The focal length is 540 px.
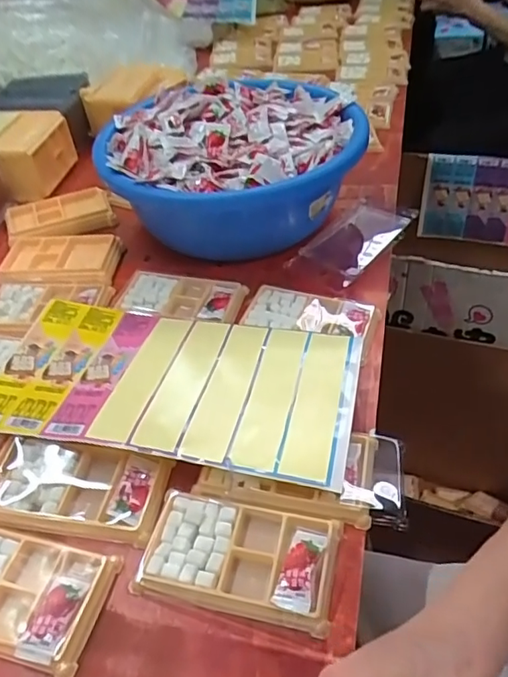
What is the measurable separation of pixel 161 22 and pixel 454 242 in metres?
0.74

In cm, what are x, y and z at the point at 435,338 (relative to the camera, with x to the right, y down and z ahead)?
(29.8, 0.1, 88.0)

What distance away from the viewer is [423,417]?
0.95 metres

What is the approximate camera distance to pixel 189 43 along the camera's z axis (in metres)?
1.17

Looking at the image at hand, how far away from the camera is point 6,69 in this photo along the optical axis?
982mm

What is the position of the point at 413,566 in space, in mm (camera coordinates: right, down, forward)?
(163, 233, 549)

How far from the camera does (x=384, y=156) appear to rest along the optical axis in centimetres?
83.9

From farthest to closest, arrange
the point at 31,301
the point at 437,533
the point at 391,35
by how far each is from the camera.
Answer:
the point at 391,35 > the point at 437,533 > the point at 31,301

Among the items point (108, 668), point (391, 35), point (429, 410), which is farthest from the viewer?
point (391, 35)

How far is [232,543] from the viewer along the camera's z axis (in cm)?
38.8

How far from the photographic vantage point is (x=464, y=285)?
2.654 ft

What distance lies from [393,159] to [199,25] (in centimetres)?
67.8

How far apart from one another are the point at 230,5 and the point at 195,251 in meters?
0.95

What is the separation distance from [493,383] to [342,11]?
940 mm

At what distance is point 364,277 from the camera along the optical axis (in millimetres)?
601

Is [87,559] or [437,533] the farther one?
[437,533]

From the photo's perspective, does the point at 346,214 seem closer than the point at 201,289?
No

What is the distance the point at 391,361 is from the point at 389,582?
1.514 ft

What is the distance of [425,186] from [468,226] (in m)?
0.12

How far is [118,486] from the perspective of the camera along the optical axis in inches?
16.84

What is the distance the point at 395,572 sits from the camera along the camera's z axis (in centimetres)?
53.2

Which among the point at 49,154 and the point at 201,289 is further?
the point at 49,154

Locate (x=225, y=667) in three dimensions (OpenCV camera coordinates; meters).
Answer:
(-0.018, 0.208, 0.340)
